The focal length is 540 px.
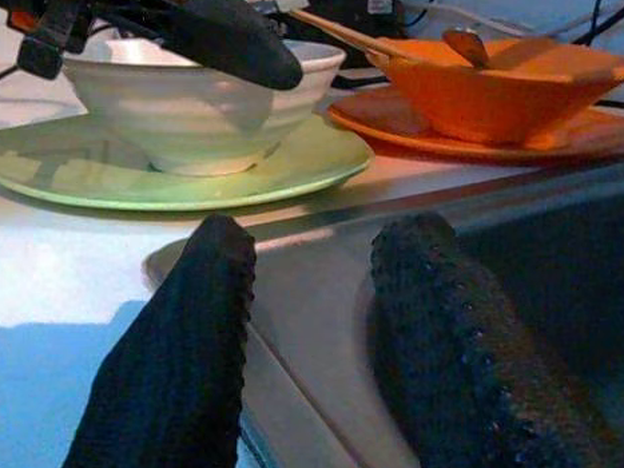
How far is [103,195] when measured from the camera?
0.256m

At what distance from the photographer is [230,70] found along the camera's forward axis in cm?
21.9

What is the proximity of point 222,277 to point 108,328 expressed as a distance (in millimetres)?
117

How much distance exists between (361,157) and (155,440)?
25.5cm

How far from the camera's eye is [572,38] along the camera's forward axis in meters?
0.509

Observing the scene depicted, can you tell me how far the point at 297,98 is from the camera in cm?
26.2

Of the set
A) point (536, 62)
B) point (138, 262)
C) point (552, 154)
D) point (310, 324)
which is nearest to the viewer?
point (310, 324)

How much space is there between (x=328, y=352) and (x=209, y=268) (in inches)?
3.76

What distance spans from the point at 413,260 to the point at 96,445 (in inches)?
2.06

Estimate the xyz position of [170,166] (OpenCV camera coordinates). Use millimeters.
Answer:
(-77, -37, 287)

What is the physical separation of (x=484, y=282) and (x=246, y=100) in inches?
7.44

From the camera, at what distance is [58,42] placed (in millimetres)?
172

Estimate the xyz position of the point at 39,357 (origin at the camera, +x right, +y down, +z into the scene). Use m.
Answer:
(-0.086, 0.039, 0.168)

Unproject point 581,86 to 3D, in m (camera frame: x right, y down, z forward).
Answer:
(0.160, -0.088, 0.320)

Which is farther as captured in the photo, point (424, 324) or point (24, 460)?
point (24, 460)

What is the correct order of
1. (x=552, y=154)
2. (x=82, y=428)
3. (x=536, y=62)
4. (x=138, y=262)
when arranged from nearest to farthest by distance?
1. (x=82, y=428)
2. (x=138, y=262)
3. (x=552, y=154)
4. (x=536, y=62)

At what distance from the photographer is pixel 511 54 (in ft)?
1.480

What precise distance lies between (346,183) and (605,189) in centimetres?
15.9

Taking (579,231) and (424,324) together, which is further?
(579,231)

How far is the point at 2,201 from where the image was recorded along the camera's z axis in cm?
27.2

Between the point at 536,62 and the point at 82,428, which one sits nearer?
the point at 82,428

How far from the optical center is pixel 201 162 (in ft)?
0.924

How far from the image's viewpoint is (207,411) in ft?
0.208
